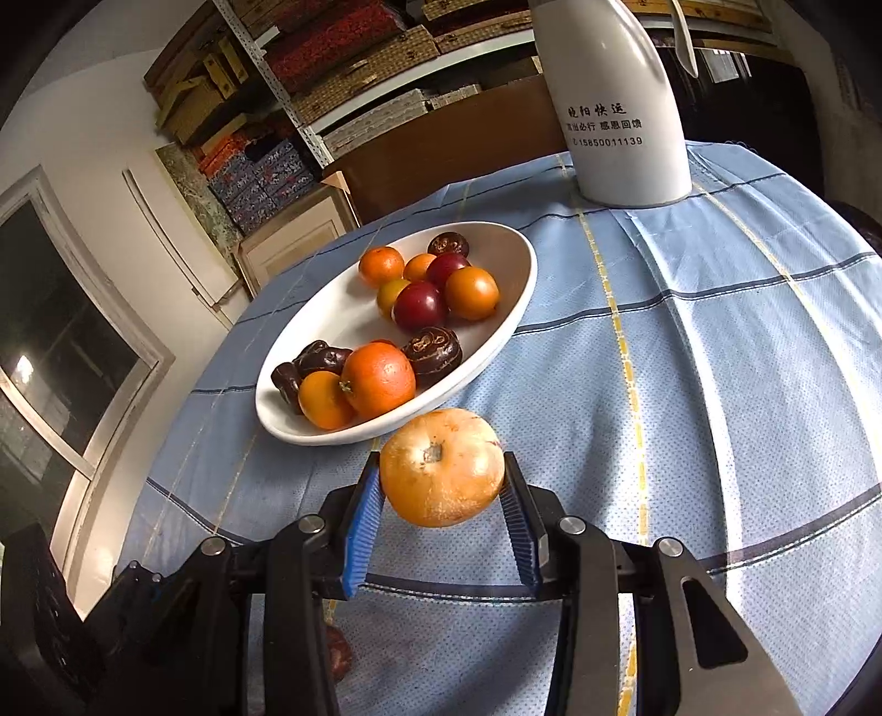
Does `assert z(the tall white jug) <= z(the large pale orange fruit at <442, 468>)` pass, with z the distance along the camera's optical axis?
No
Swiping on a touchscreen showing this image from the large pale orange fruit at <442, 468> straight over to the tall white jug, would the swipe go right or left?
Right
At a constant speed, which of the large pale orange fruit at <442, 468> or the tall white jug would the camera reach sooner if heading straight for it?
The large pale orange fruit
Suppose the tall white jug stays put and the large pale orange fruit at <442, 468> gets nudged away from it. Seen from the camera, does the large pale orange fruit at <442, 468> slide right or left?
Left
